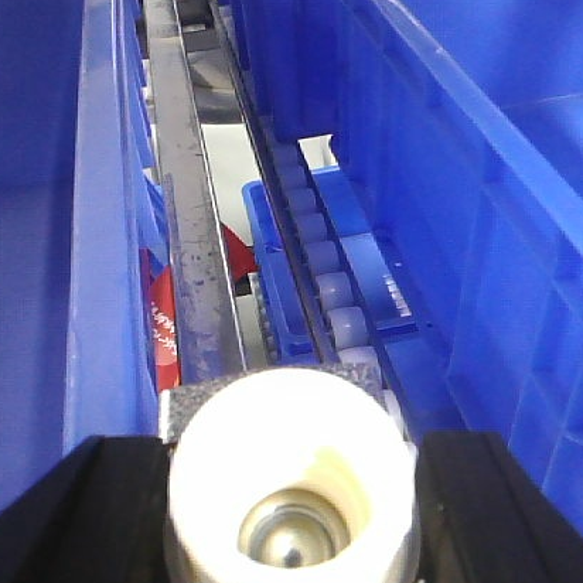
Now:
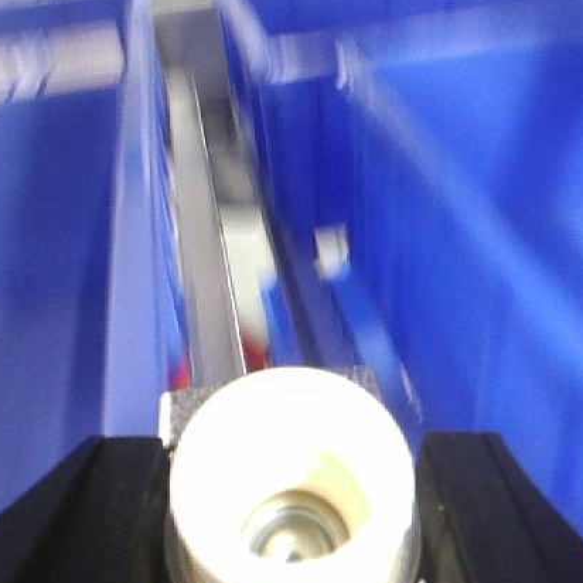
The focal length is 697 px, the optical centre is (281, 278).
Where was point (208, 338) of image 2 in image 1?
[187, 230]
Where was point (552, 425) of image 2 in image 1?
[539, 310]
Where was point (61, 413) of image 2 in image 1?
[36, 304]
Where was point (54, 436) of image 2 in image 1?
[29, 326]
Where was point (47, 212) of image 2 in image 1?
[14, 94]
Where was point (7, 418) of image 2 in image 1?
out of view
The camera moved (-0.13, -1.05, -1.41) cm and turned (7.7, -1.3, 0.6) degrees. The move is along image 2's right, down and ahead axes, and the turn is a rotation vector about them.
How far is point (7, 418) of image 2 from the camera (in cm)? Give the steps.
In image 1: out of view, so can't triangulate
Depth ≈ 44.7 cm
